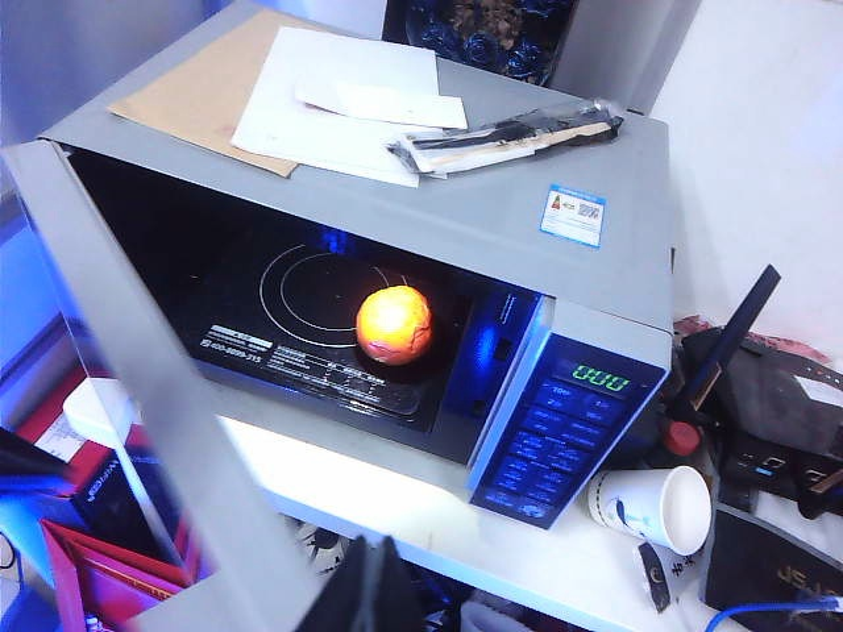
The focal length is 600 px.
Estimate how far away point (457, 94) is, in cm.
53.8
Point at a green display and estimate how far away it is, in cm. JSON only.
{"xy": [586, 374], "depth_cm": 38.7}
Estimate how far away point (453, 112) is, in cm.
51.1
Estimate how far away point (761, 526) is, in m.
0.549
